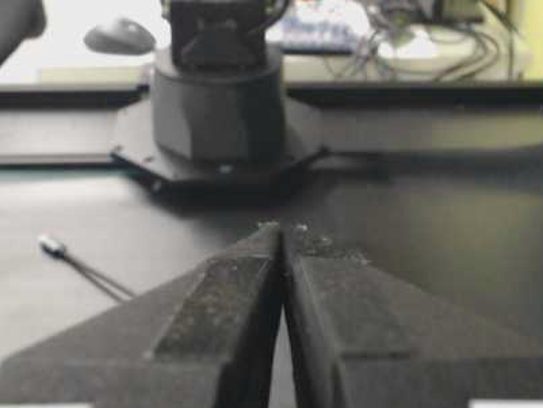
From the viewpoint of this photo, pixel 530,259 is 555 mm away.
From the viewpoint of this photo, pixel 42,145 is 683 mm away.
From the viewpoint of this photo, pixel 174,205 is 599 mm away.
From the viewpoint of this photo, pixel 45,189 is 612 mm away.
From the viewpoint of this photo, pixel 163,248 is 552 mm away.
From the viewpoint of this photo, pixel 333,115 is 724 mm away.
